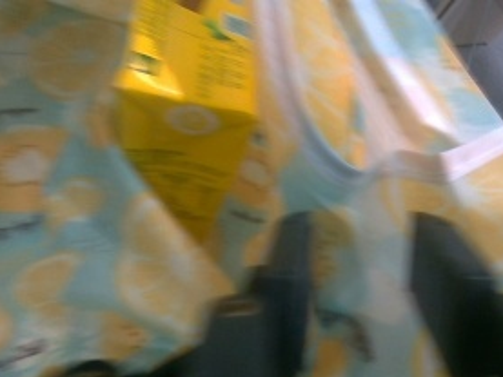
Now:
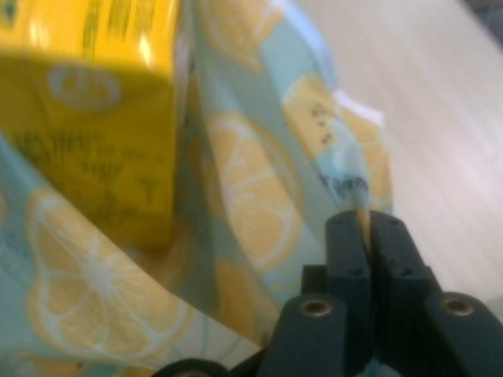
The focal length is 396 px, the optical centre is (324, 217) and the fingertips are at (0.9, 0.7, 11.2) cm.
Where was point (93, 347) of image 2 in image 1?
[163, 316]
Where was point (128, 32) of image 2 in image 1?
[227, 86]
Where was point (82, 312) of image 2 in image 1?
[159, 290]
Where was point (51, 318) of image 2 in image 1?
[132, 290]
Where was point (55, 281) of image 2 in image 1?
[138, 264]
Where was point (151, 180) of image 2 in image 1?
[214, 191]
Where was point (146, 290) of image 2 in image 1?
[209, 278]
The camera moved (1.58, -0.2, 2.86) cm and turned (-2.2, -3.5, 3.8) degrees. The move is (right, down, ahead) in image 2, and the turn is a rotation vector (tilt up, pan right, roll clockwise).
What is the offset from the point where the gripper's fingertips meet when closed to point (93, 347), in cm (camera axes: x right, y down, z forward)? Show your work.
Match in image 1: (163, 316)
Lens distortion: small
Without the rotation = (163, 316) rotated by (2.2, 3.5, -3.8) degrees = (198, 307)
Parallax in x = 198 − 93 = 105 px
Pixels from centre = 198 − 324 = -126 px
Depth = (focal length × move right − pixels from centre × move ahead) ÷ parallax = (396 × 1.58 − (-126) × 2.86) ÷ 105 = (625.68 − (-360.36)) ÷ 105 = 986.04 ÷ 105 = 9.4 cm
Right of the camera = (x − centre x) × depth ÷ focal length = (93 − 324) × 9.4 ÷ 396 = -5.5 cm
Down from the camera = (y − centre y) × depth ÷ focal length = (347 − 217) × 9.4 ÷ 396 = 3.1 cm
Offset = (right, down, depth) − fingertips = (-5.5, 3.1, 9.4) − (0.9, 0.7, 11.2) = (-6.4, 2.4, -1.8) cm
Would the fingertips close on that exact spot? no
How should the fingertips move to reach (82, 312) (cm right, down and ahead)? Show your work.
Match in image 1: (159, 290)
Lens distortion: small
Without the rotation = (159, 290) rotated by (2.2, 3.5, -3.8) degrees = (192, 283)
Parallax in x = 192 − 82 = 110 px
Pixels from centre = 192 − 324 = -132 px
Depth = (focal length × move right − pixels from centre × move ahead) ÷ parallax = (396 × 1.58 − (-132) × 2.86) ÷ 110 = (625.68 − (-377.52)) ÷ 110 = 1003.2 ÷ 110 = 9.1 cm
Right of the camera = (x − centre x) × depth ÷ focal length = (82 − 324) × 9.1 ÷ 396 = -5.6 cm
Down from the camera = (y − centre y) × depth ÷ focal length = (312 − 217) × 9.1 ÷ 396 = 2.2 cm
Offset = (right, down, depth) − fingertips = (-5.6, 2.2, 9.1) − (0.9, 0.7, 11.2) = (-6.5, 1.5, -2.1) cm
Would the fingertips close on that exact spot? no
